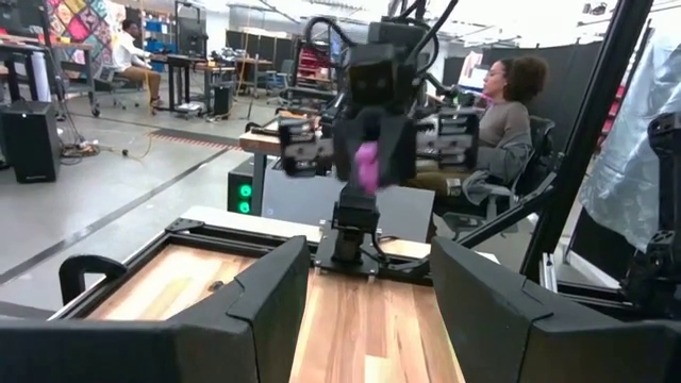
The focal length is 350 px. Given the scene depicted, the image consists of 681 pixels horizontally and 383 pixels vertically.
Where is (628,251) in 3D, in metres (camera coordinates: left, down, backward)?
(-1.957, 0.393, -2.334)

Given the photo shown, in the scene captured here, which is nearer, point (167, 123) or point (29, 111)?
point (29, 111)

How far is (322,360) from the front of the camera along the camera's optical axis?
48.2 centimetres

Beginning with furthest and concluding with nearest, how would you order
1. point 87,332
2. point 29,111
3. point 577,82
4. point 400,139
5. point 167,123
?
1. point 167,123
2. point 577,82
3. point 29,111
4. point 400,139
5. point 87,332

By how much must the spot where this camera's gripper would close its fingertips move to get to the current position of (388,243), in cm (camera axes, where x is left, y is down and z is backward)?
(-10.0, 9.7, -71.3)

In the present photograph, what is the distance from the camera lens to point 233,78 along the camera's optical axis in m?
5.481

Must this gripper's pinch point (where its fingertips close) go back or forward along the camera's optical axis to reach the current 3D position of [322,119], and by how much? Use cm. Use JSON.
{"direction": "forward", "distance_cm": 23.7}

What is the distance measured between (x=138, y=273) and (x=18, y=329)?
663mm

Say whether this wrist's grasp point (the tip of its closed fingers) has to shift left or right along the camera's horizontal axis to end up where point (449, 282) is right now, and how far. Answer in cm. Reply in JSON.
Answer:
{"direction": "right", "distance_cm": 1.8}

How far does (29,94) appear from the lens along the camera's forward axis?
11.335ft

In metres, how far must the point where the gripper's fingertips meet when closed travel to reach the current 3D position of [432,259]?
0.018

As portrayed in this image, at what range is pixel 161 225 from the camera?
244.1 centimetres

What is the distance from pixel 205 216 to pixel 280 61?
16.634 feet

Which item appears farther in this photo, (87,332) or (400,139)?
(400,139)

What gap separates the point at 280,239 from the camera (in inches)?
29.37

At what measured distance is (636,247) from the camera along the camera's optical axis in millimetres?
2180

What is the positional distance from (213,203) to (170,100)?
137.25 inches

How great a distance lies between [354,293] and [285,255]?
575mm

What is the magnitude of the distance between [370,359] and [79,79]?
21.010 ft

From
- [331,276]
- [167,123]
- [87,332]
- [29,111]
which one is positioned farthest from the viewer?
[167,123]

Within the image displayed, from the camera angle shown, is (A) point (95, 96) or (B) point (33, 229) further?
(A) point (95, 96)

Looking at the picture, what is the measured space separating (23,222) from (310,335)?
2661 mm

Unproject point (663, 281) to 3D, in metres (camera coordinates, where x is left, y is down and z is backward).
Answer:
(-0.610, 0.166, -0.649)

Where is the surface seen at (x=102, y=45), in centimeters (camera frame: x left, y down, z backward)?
(347.3, -215.8, -493.3)

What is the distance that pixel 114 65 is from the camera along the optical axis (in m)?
5.024

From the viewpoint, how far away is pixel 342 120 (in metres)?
0.313

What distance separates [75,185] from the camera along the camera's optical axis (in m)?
2.858
